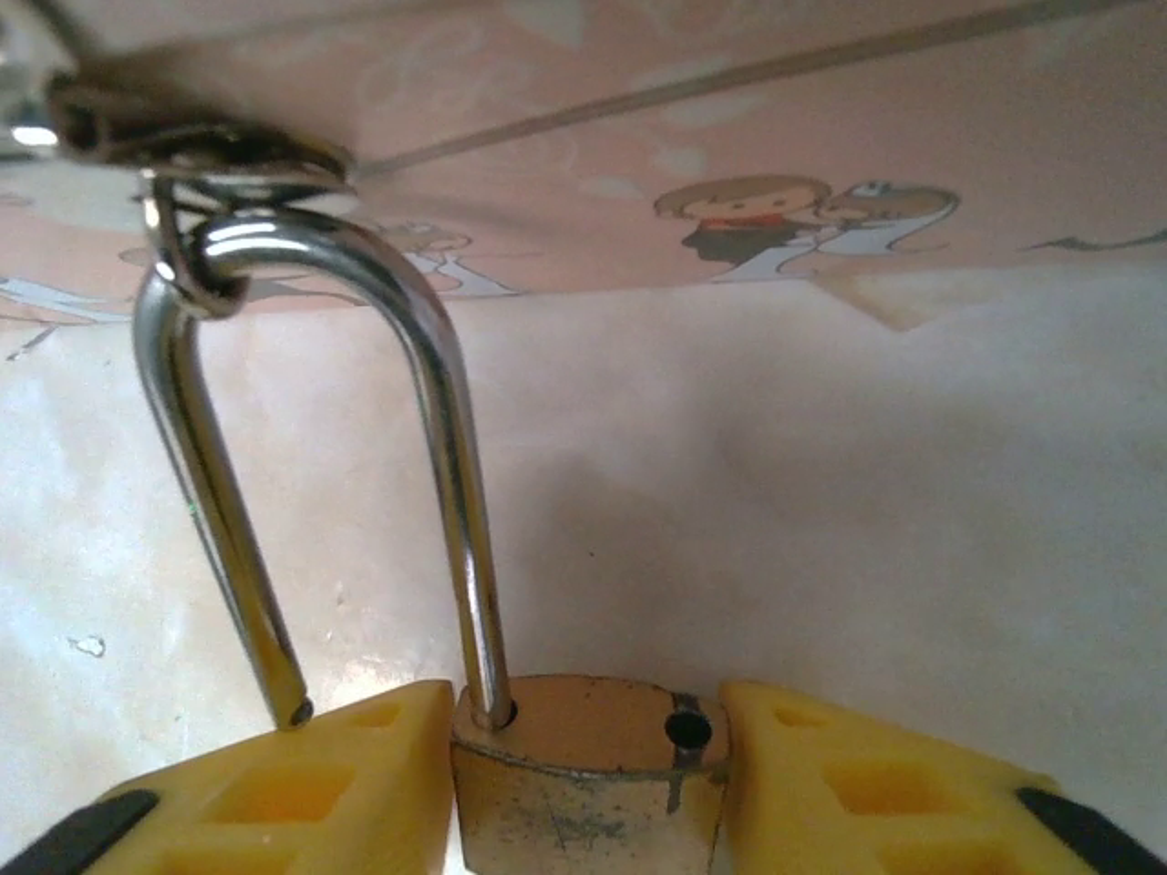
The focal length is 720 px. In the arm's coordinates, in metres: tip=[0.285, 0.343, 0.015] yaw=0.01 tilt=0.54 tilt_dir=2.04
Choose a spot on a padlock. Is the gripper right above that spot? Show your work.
Padlock: at (586, 795)
Going straight down, the gripper lands at: (588, 716)
Error right in the image ≈ 0.005 m
Error up in the image ≈ -0.001 m
Image right, in the arm's axes = (cos(yaw), sin(yaw)) = (cos(0.01), sin(0.01)) = (1.000, 0.010)
Image up, in the arm's axes = (-sin(yaw), cos(yaw)) = (-0.010, 1.000)
Move = error right × image right + error up × image up = 0.005 × (1.000, 0.010) + (-0.001) × (-0.010, 1.000) = (0.005, -0.001) m
Goal = tip + move = (0.285, 0.343) + (0.005, -0.001) = (0.290, 0.342) m
Length of the move = √(0.005² + (-0.001)²) = 0.005 m
Lined up (within 0.02 m)? 0.005 < 0.02, so yes
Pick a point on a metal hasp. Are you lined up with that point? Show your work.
Metal hasp: at (194, 157)
Going straight down, the gripper lands at: (588, 716)
Error right in the image ≈ -0.008 m
Error up in the image ≈ 0.051 m
Image right, in the arm's axes = (cos(yaw), sin(yaw)) = (cos(0.01), sin(0.01)) = (1.000, 0.010)
Image up, in the arm's axes = (-sin(yaw), cos(yaw)) = (-0.010, 1.000)
Move = error right × image right + error up × image up = -0.008 × (1.000, 0.010) + 0.051 × (-0.010, 1.000) = (-0.009, 0.051) m
Goal = tip + move = (0.285, 0.343) + (-0.009, 0.051) = (0.276, 0.394) m
Length of the move = √((-0.009)² + 0.051²) = 0.052 m
Lined up (within 0.02 m)? 0.052 ≥ 0.02, so no
